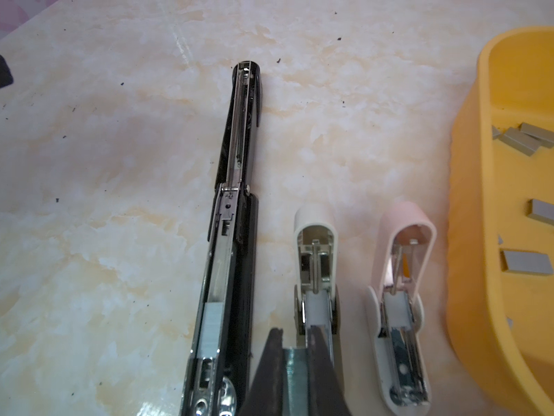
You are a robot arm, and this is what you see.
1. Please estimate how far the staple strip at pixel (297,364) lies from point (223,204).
approximately 0.117 metres
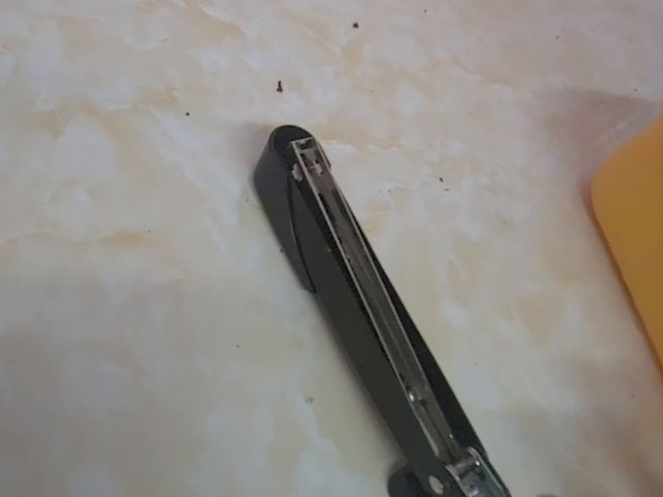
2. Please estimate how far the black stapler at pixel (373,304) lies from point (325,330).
approximately 0.028 metres
